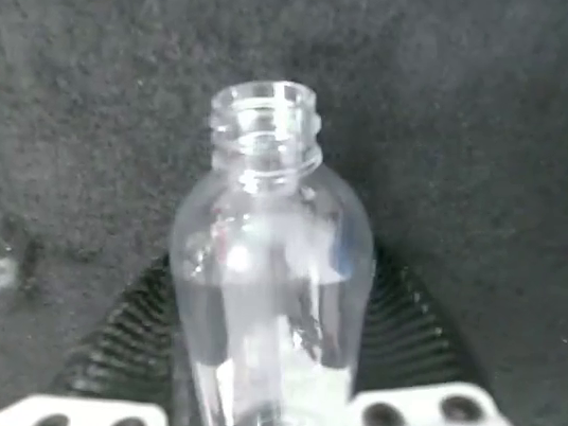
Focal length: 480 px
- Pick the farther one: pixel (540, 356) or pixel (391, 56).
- As for pixel (540, 356) and pixel (391, 56), the farther away is pixel (540, 356).
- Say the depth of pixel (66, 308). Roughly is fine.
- From the lens, pixel (66, 308) is about 15 centimetres away.
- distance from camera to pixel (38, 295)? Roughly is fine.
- The depth of pixel (38, 295) is 14 centimetres.
